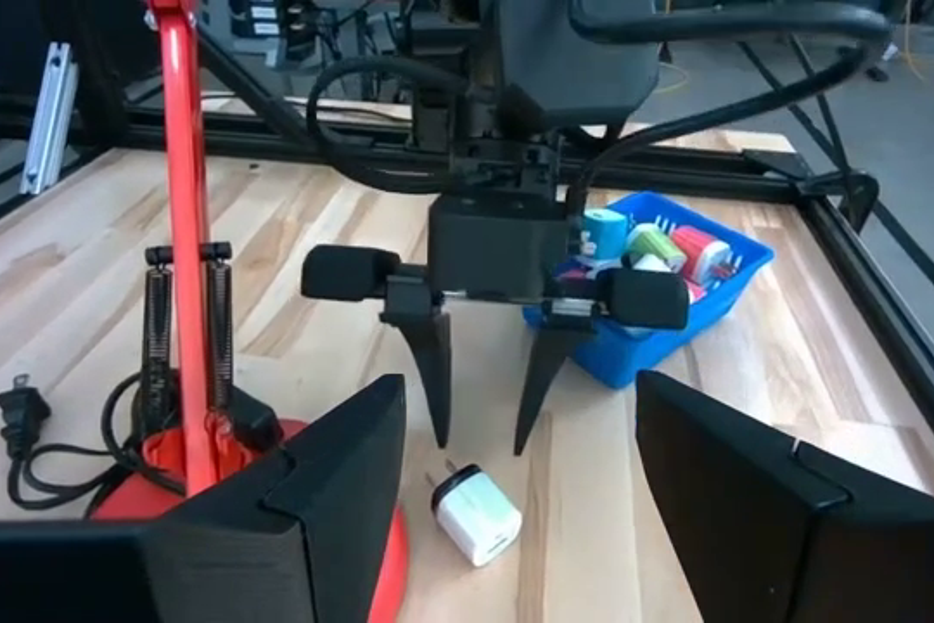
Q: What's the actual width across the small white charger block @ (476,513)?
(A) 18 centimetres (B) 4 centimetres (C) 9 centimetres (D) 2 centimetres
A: B
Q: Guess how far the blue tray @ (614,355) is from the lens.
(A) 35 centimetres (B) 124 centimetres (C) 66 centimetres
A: A
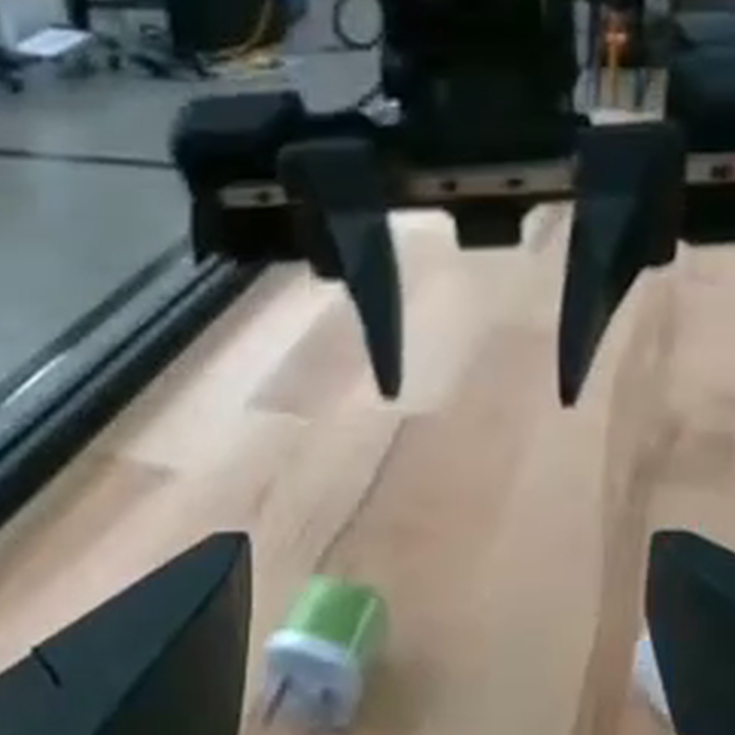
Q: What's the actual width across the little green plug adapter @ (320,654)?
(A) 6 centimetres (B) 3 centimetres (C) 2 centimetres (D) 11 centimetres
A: B
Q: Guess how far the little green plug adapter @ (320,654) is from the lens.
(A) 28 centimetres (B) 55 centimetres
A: A
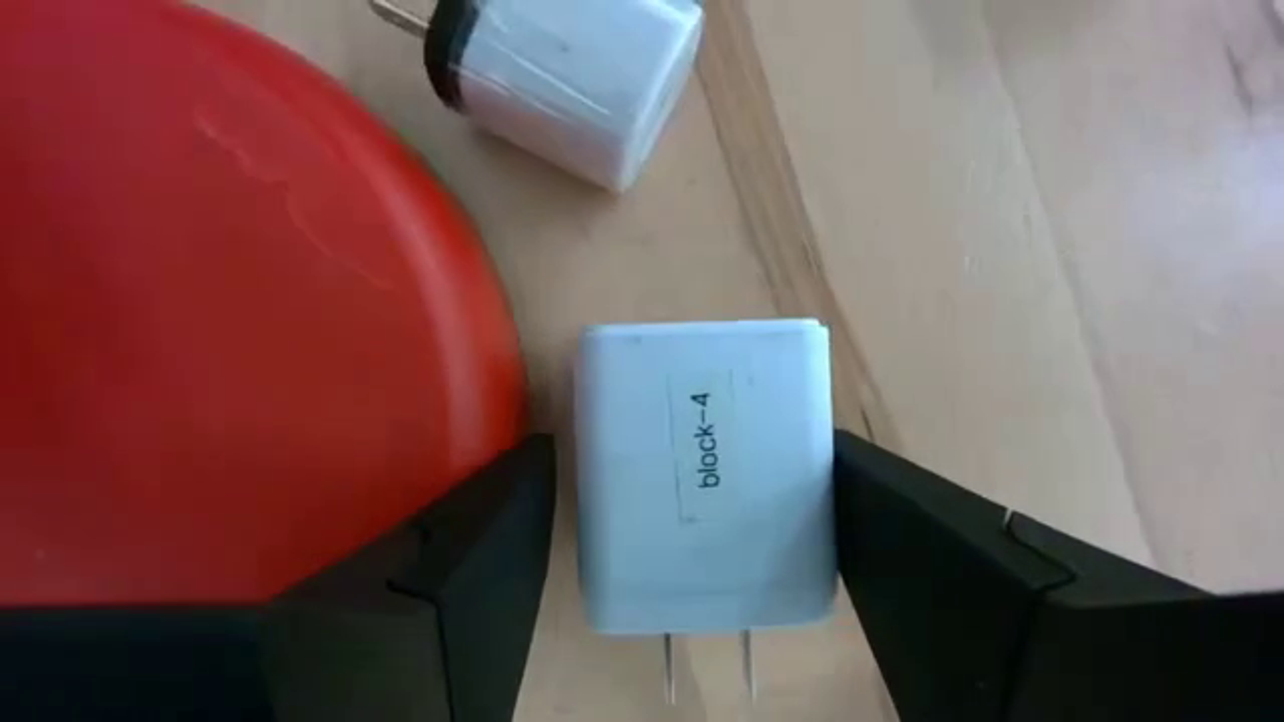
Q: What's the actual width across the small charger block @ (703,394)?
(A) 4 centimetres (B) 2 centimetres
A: A
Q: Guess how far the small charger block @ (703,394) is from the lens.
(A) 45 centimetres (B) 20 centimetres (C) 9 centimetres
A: C
